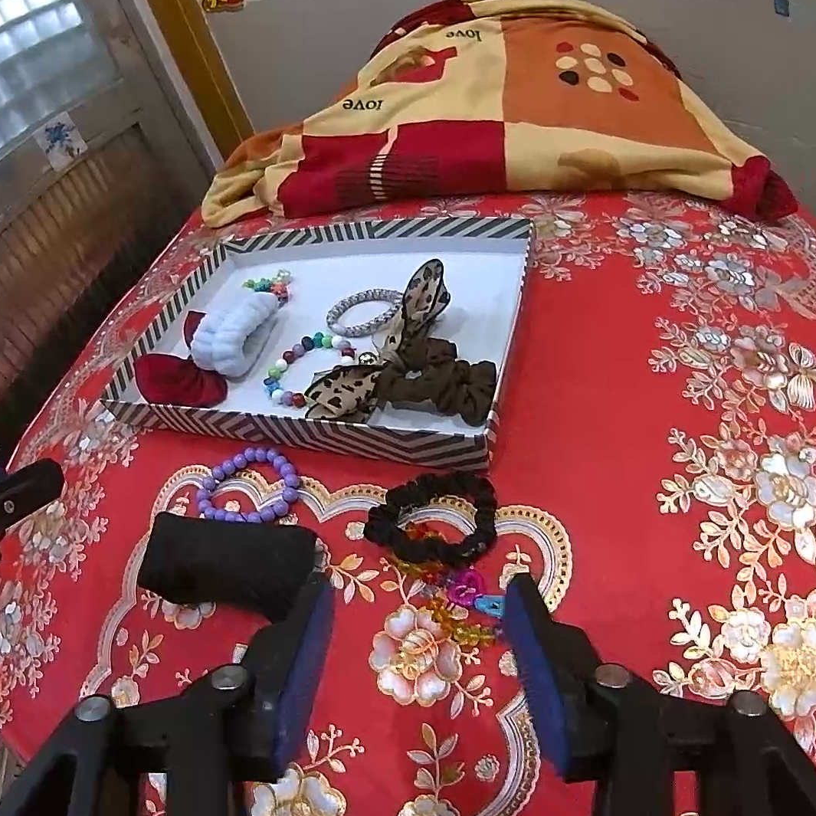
The white scrunchie near [230, 339] is at a depth of 327 millimeters.
The 3D distance between the striped tray near [443, 443] and the white scrunchie near [230, 339] comes to 192 millimeters.
To fit around the black scrunchie near [383, 529], the fingers should spread 67 millimeters.
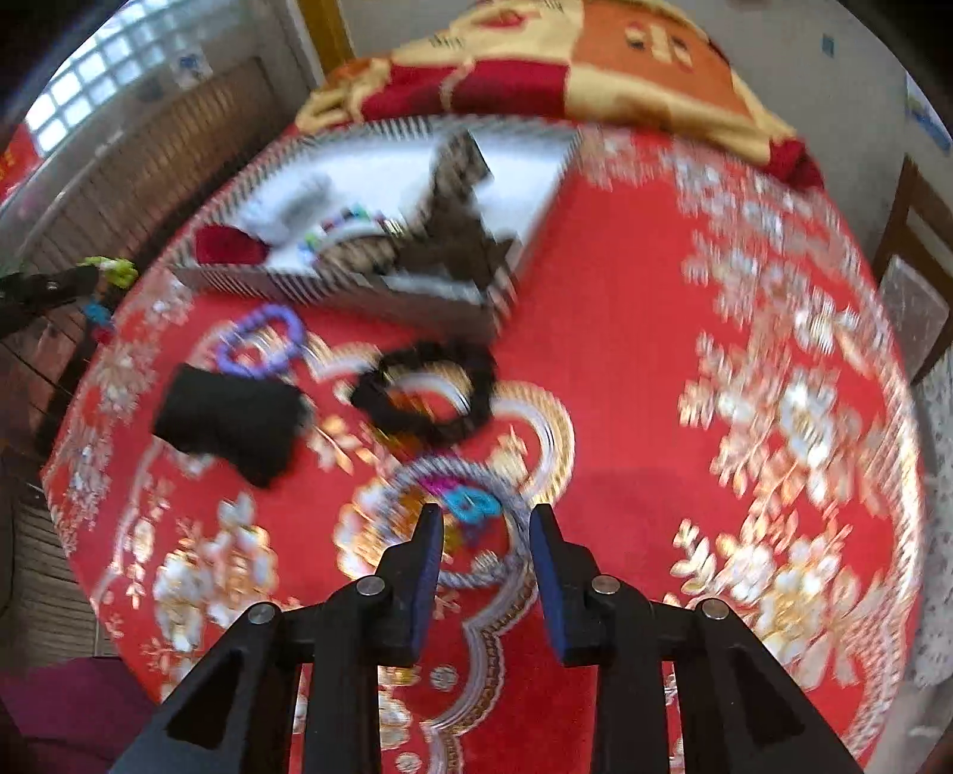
The black scrunchie is at a depth of 170 millimeters.
The 3D distance between the black scrunchie near [475, 358] and the striped tray near [445, 307] comes to 28 millimeters.
